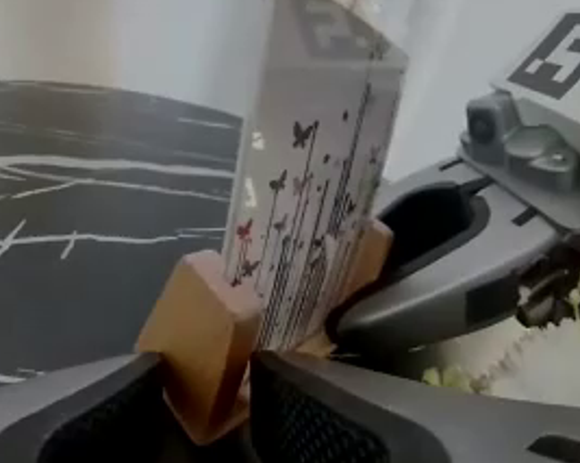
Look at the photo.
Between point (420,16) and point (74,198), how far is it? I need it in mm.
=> 622 mm
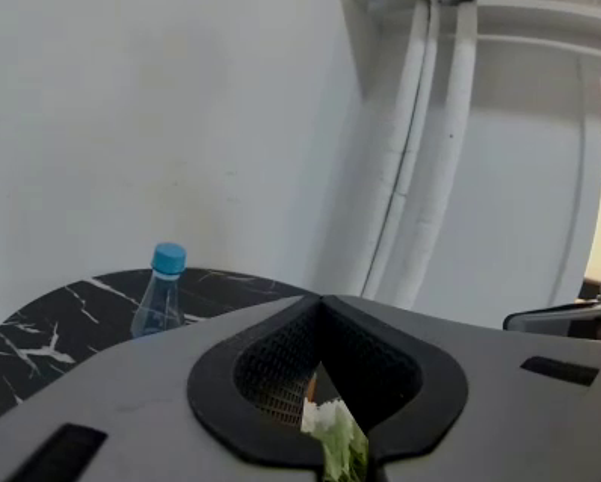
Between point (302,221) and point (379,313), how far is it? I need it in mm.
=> 860 mm
